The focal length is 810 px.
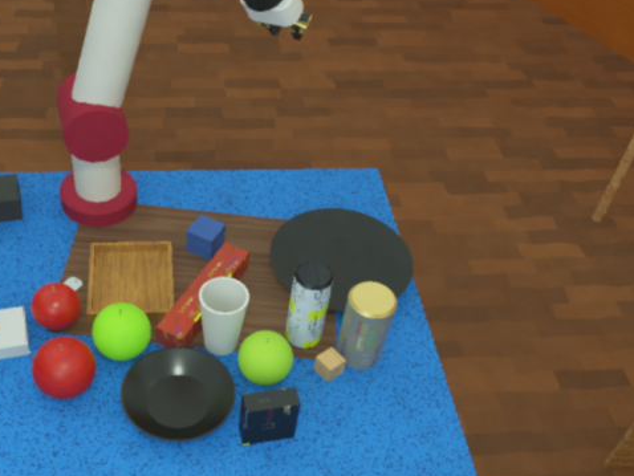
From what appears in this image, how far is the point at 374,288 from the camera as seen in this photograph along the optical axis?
111.6 centimetres

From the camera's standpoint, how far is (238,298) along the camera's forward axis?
1131 millimetres

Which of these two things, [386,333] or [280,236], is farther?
[280,236]

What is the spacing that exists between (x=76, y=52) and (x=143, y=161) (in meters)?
0.403

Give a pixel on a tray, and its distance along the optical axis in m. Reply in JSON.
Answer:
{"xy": [130, 277], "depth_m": 1.229}

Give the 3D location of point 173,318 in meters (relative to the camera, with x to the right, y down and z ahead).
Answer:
(-0.204, 0.115, 1.138)

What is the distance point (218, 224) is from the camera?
1277 mm

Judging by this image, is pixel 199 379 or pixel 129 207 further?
pixel 129 207

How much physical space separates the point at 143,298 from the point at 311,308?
267mm

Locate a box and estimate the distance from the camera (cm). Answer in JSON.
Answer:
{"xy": [268, 415], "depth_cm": 101.5}

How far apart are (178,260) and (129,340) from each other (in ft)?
0.735

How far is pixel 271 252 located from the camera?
127.7 cm

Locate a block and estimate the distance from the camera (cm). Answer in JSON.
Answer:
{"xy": [329, 365], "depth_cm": 112.7}

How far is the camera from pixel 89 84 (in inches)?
45.33

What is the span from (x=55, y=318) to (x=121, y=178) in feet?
1.052

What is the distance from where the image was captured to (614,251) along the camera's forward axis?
2.545m

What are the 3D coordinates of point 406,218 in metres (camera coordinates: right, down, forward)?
(0.274, -0.060, 2.535)

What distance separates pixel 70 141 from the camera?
117.8cm

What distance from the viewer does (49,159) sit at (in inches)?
99.29
